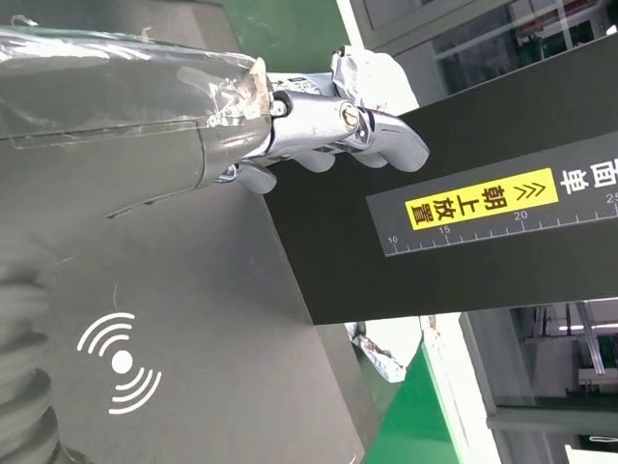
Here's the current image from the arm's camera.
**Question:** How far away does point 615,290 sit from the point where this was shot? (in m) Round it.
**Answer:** ~0.25 meters.

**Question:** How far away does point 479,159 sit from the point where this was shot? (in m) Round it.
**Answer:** ~0.26 meters.

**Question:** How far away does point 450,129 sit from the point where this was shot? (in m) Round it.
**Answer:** ~0.26 meters.

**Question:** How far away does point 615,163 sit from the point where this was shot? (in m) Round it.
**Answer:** ~0.22 meters.

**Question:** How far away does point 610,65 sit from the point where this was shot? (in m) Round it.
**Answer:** ~0.21 meters.

